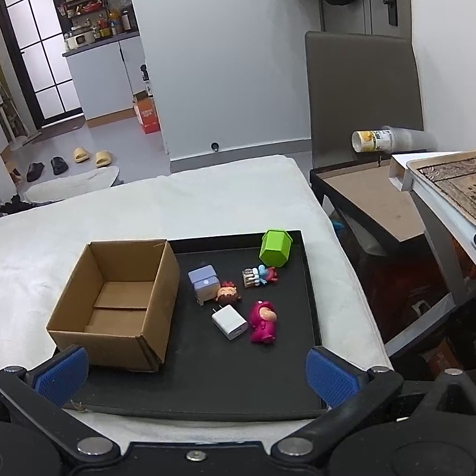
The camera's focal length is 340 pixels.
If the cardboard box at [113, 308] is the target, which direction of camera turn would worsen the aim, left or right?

right

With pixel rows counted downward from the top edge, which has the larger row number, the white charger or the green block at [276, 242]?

the white charger

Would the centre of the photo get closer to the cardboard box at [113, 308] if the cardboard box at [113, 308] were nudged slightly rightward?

yes

